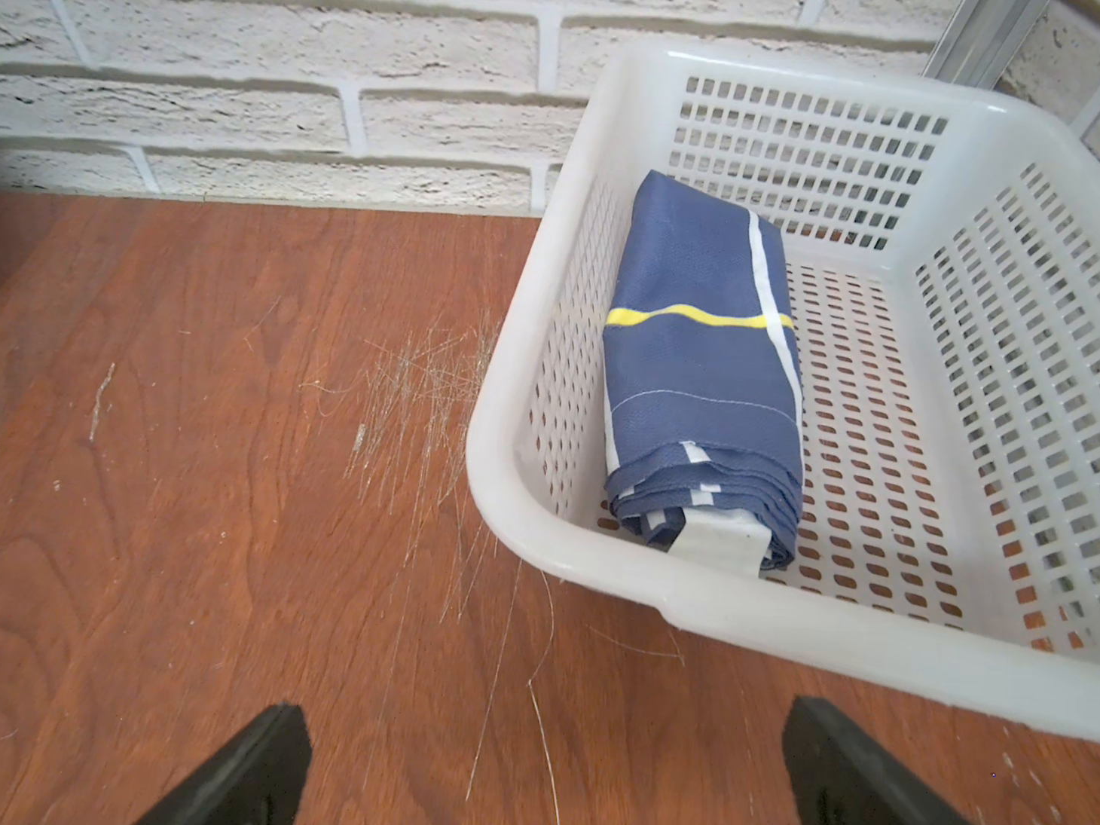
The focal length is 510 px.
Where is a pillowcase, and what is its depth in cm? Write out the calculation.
Location: (701, 368)
Endpoints: (604, 375), (798, 373)
Apparent span = √((798 - 604)² + (375 - 373)²) = 194 px
Actual span ≈ 9.2 cm
Depth = focal length × actual span / apparent span = 510 × 9.2 / 194 = 24.2 cm
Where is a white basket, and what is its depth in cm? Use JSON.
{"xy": [633, 580], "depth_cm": 12.7}
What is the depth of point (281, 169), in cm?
40.1
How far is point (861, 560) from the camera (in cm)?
24.6
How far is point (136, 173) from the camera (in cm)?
40.0
